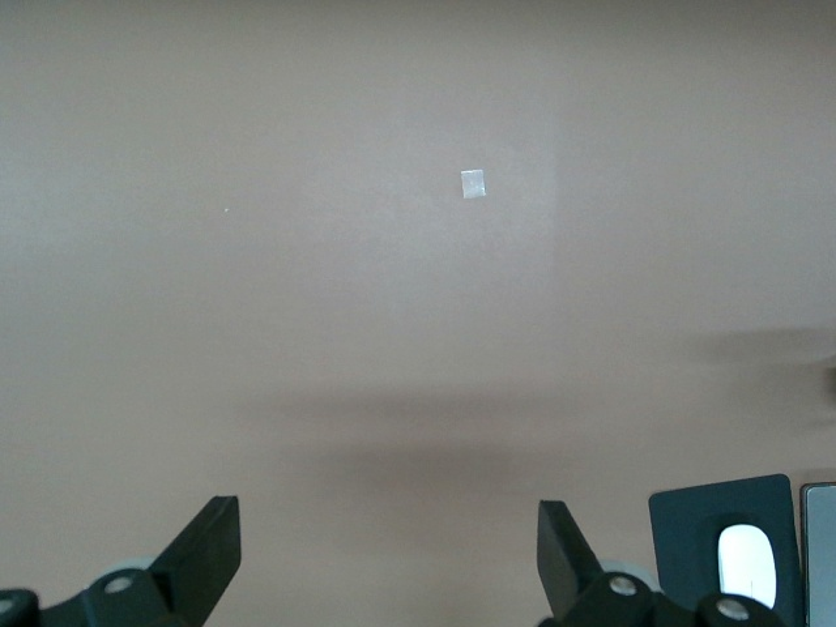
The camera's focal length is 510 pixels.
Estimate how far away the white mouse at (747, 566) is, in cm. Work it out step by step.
Real size ≈ 6.0 cm
Edge pixels: (718, 568), (773, 565)
Size in pixels = √((773 − 718)² + (568 − 565)²) = 55 px
Depth = focal length × real size / size in pixels = 510 × 6.0 / 55 = 55.6 cm
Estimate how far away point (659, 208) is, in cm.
55.4
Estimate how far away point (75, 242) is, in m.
0.574
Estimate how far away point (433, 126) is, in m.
0.552
